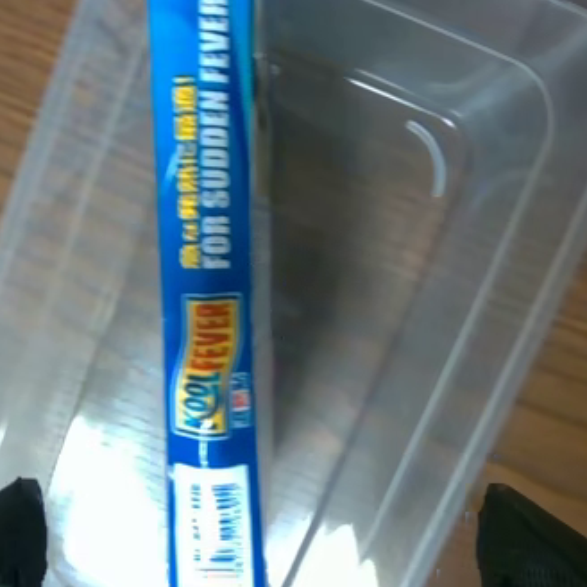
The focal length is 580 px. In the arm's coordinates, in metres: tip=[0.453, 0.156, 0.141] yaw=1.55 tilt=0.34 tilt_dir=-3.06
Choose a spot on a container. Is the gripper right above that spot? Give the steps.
Container: at (462, 102)
Where the gripper would land: (266, 448)
Offset right in the picture ~ 0.073 m
Offset up in the picture ~ 0.107 m
Picture right, in the arm's axes = (cos(yaw), sin(yaw)) = (cos(1.55), sin(1.55)) = (0.021, 1.000)
Picture up, in the arm's axes = (-sin(yaw), cos(yaw)) = (-1.000, 0.021)
Move = offset right * picture right + offset up * picture up = 0.073 * (0.021, 1.000) + 0.107 * (-1.000, 0.021) = (-0.105, 0.075) m
Goal = tip + move = (0.453, 0.156) + (-0.105, 0.075) = (0.348, 0.231) m
Length of the move = sqrt((-0.105)**2 + 0.075**2) = 0.129 m
Lined up (within 0.02 m)? 0.129 >= 0.02, so no
